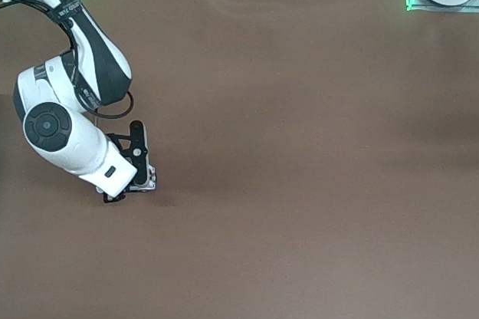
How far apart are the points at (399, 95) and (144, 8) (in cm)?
65.8
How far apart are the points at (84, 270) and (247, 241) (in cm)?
34.3
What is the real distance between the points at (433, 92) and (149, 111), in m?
0.662
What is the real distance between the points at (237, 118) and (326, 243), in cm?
34.6
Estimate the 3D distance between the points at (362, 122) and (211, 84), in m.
0.361
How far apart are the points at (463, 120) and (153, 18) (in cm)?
77.6
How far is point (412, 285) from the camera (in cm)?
102.9
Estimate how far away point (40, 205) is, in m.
1.086
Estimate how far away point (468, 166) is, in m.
1.113
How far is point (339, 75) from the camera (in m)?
1.187
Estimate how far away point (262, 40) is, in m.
1.210
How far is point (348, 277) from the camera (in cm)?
103.4
